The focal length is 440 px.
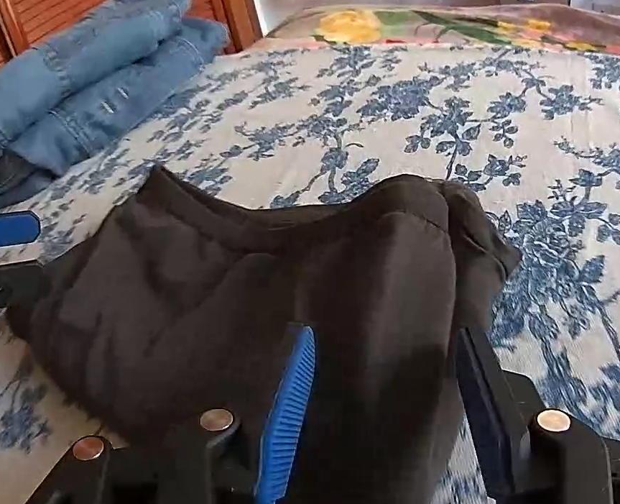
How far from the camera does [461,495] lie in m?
0.12

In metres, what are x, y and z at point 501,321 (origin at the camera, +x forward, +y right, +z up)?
(0.164, 0.074, -0.028)

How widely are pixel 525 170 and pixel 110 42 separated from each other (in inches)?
14.44

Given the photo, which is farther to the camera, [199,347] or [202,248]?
[202,248]

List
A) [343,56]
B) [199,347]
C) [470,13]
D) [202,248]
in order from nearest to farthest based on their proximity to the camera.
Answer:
[199,347]
[202,248]
[343,56]
[470,13]

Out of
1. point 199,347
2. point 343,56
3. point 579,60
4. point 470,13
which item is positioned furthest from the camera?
point 470,13

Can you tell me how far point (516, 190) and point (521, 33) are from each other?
3.542 ft

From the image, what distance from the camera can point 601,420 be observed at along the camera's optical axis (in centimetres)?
12.3

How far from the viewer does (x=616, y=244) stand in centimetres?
17.0

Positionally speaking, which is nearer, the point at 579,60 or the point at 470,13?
the point at 579,60

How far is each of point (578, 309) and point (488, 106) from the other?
6.84 inches

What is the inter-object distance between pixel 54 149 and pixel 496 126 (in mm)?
365

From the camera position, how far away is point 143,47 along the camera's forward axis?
1.260 ft

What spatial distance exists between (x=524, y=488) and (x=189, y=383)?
134mm

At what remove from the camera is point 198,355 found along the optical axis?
175mm

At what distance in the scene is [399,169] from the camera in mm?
255

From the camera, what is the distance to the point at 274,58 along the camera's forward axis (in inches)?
17.57

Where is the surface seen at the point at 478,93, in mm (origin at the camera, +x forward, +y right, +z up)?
(293, 119, 114)

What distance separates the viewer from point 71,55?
33.7 cm

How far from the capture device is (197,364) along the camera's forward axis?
171 millimetres

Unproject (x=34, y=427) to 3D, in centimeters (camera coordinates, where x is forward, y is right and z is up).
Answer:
(18.6, -14.5, -8.9)

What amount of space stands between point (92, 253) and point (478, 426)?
203 mm

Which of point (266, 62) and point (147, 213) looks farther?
point (266, 62)
